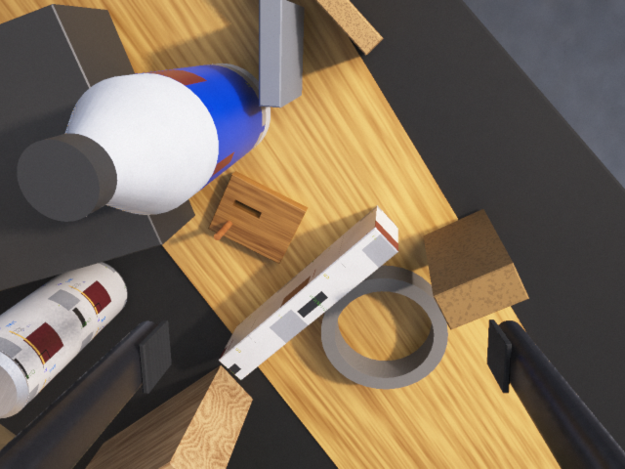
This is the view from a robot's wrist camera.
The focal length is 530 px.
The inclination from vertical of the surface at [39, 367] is 0 degrees.
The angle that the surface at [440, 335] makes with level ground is 0 degrees.
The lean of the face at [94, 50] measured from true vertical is 0 degrees.
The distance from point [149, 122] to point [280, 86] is 9.4 centimetres.
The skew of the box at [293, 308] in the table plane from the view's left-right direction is 45 degrees.
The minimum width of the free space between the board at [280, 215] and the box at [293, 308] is 1.7 centimetres.
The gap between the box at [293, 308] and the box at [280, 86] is 9.6 centimetres.
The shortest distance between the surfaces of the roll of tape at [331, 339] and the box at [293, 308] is 0.4 centimetres.
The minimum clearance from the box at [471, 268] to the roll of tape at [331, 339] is 1.7 centimetres.
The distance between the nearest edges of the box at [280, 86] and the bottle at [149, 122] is 1.2 centimetres.
